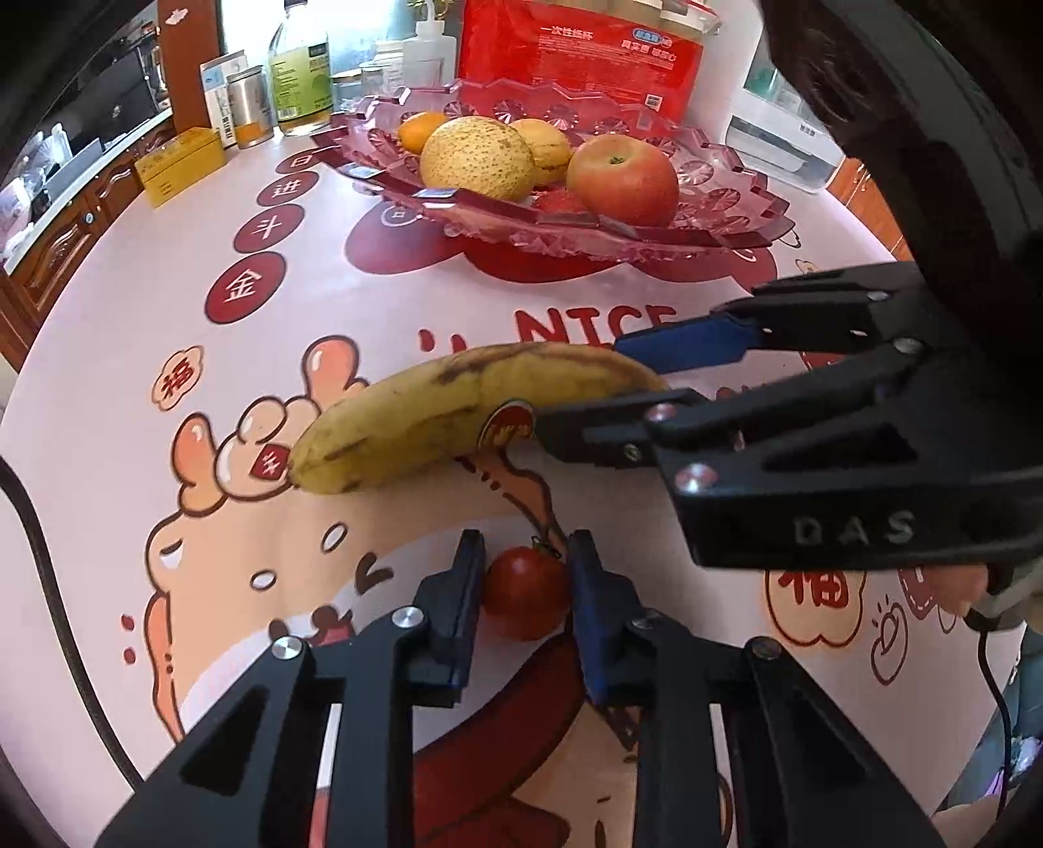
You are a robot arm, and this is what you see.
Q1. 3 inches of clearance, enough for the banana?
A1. Yep

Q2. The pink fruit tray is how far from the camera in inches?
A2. 7.4

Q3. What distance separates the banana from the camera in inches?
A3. 4.6

